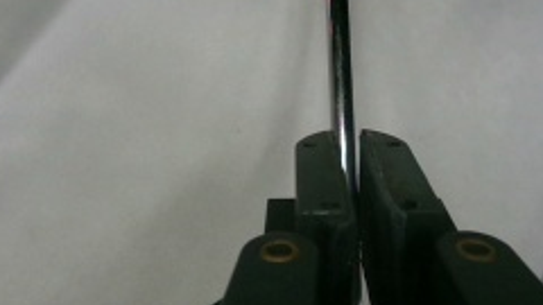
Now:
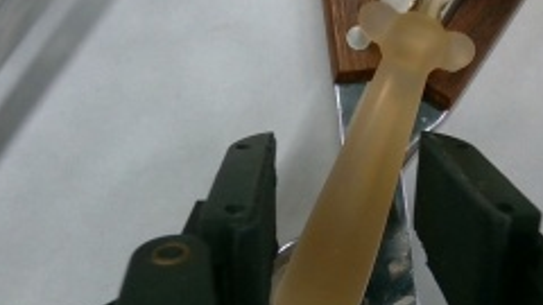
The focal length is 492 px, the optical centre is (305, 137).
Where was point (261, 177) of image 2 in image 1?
on the gripper
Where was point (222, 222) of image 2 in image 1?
on the gripper
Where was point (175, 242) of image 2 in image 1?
on the gripper
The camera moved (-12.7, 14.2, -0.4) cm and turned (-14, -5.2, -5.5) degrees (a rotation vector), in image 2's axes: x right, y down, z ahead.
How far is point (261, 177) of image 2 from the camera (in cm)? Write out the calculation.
Same point in image 1: it moves with the camera, so can't triangulate
Estimated depth ≈ 8.2 cm
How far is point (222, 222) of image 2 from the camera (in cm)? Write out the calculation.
Same point in image 1: it moves with the camera, so can't triangulate
Estimated depth ≈ 7.1 cm
